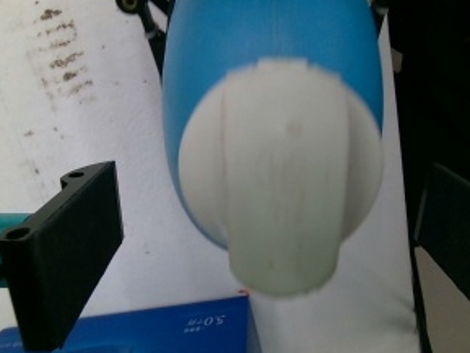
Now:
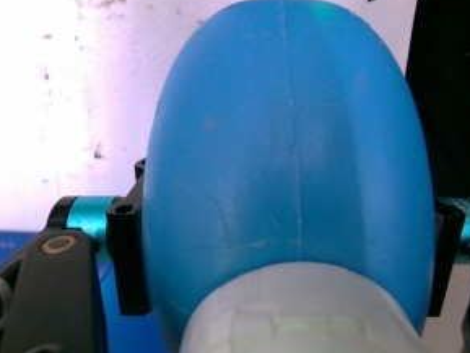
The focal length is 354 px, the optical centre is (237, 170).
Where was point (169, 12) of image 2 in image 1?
[136, 83]
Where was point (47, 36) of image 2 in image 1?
[29, 133]
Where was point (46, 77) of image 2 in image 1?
[36, 171]
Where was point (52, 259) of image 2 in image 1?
on the gripper
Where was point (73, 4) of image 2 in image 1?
[45, 97]
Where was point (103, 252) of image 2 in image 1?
on the gripper
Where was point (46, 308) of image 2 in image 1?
on the gripper
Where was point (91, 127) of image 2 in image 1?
hidden
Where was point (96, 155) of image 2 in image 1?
hidden
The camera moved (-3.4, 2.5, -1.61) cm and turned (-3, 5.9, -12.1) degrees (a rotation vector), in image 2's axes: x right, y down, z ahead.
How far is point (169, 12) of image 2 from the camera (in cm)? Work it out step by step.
Match in image 1: (136, 83)
Lens distortion: small
With the camera's turn undone = (136, 83) rotated by (3, -5.9, 12.1) degrees = (117, 36)
Disparity in x = 117 − 169 = -52 px
Pixels from centre = 117 − 237 = -120 px
Depth = (focal length × move right − pixels from centre × move ahead) ÷ disparity = (354 × (-3.4) − (-120) × (-1.61)) ÷ (-52) = (-1203.6 − 193.2) ÷ (-52) = -1396.8 ÷ (-52) = 26.9 cm
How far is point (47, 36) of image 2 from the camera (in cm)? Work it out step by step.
Match in image 1: (29, 133)
Lens distortion: small
With the camera's turn undone = (29, 133) rotated by (3, -5.9, 12.1) degrees = (-10, 61)
Disparity in x = -10 − 47 = -57 px
Pixels from centre = -10 − 237 = -247 px
Depth = (focal length × move right − pixels from centre × move ahead) ÷ disparity = (354 × (-3.4) − (-247) × (-1.61)) ÷ (-57) = (-1203.6 − 397.67) ÷ (-57) = -1601.27 ÷ (-57) = 28.1 cm
